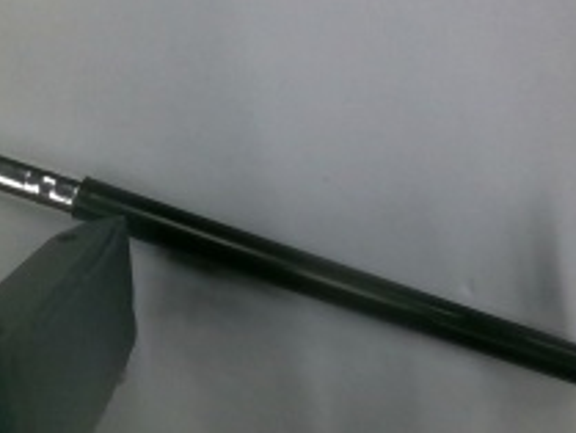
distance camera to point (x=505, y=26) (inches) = 4.3
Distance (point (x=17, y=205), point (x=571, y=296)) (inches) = 4.2
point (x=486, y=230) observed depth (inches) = 4.5
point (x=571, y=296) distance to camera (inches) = 4.5
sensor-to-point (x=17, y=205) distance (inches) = 4.3
